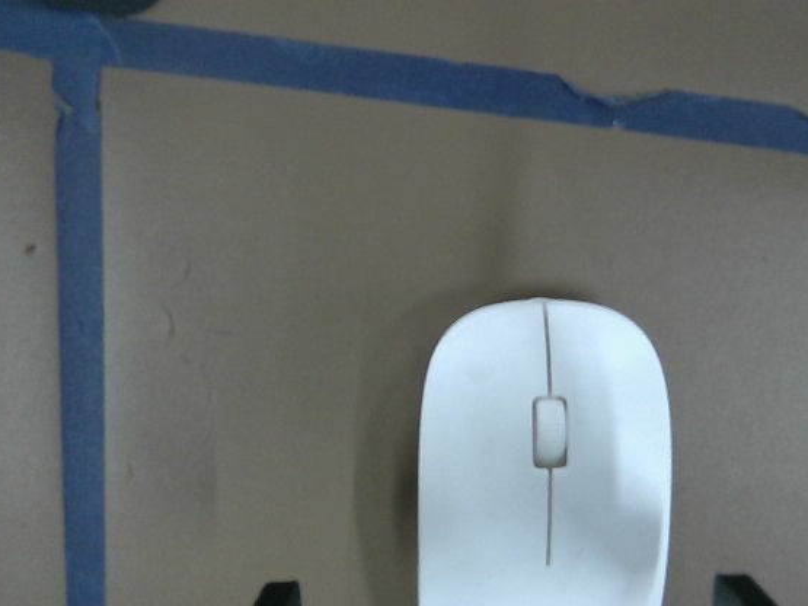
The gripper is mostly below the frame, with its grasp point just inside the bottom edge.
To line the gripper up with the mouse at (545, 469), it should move 0.009 m right and 0.032 m up.
